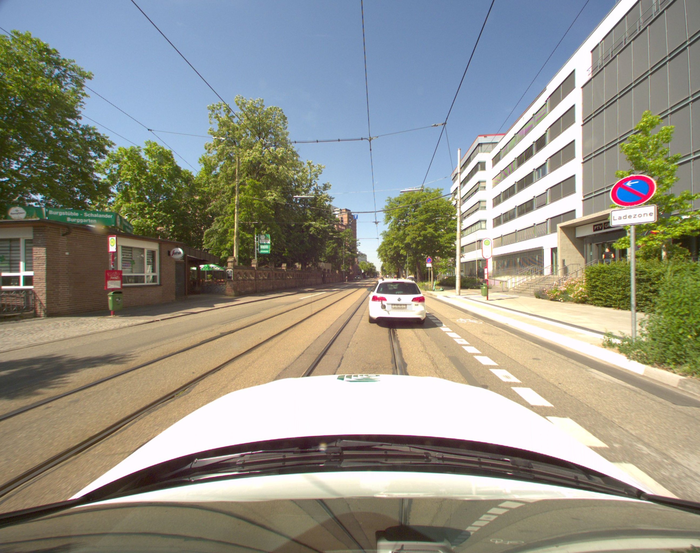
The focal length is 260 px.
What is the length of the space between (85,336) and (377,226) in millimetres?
17467

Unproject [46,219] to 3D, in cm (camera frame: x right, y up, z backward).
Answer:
(-1075, 190, -912)

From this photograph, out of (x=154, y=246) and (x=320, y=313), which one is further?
(x=154, y=246)

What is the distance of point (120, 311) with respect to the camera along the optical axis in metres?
11.1

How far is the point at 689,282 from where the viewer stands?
7.86 meters

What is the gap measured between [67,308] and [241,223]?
12964 mm

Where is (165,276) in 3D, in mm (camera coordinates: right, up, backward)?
(-10450, -74, -14440)

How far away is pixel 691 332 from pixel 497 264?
38753mm

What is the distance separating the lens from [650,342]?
14.4 feet

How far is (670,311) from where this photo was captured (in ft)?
13.9

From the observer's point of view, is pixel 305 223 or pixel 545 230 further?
pixel 305 223

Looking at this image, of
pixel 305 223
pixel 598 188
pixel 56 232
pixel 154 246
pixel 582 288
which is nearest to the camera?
pixel 598 188

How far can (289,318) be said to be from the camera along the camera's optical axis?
964cm

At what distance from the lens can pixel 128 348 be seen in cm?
565

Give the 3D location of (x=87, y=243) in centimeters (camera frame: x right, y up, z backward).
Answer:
(-1083, 125, -1062)

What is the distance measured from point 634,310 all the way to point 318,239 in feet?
138

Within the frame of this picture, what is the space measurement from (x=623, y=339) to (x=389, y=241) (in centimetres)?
3484

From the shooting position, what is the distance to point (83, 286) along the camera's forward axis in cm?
1049

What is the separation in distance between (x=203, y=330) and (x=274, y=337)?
2.60 meters

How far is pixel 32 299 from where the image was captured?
9503 millimetres

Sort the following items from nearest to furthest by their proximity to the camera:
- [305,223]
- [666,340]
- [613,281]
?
[666,340], [613,281], [305,223]

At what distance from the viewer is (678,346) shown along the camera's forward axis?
156 inches

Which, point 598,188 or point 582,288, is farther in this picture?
point 582,288
